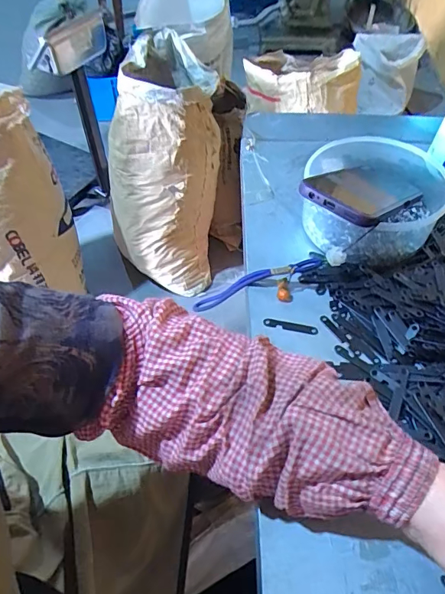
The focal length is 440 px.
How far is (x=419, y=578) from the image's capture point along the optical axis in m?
0.31

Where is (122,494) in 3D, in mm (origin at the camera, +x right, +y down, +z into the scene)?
(-111, 220, 488)

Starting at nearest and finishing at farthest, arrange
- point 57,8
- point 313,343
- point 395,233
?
point 313,343
point 395,233
point 57,8

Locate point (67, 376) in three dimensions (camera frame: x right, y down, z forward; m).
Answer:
(-0.097, 0.050, 0.276)

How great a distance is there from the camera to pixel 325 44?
8.357 feet

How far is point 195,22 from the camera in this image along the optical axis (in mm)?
1271

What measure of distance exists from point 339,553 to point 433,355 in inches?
7.29

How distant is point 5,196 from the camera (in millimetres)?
1033

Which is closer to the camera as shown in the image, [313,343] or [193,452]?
[193,452]

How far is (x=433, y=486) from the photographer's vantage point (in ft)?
0.86

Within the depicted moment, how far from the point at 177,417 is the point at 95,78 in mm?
1829

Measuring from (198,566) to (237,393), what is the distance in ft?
1.27

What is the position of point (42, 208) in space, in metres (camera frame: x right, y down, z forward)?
(-0.458, -0.225, 1.119)

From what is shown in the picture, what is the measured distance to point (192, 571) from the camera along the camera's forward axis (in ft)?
1.84

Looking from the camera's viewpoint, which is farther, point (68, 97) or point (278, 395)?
point (68, 97)

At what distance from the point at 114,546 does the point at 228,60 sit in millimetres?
1475

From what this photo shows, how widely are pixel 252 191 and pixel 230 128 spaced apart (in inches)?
40.99

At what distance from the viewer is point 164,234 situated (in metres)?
1.33

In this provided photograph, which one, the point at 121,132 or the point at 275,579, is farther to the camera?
the point at 121,132

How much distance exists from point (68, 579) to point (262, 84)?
120.7cm

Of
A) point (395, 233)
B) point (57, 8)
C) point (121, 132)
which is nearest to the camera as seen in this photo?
point (395, 233)

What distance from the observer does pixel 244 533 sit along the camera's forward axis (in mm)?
607

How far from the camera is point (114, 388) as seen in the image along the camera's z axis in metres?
0.30
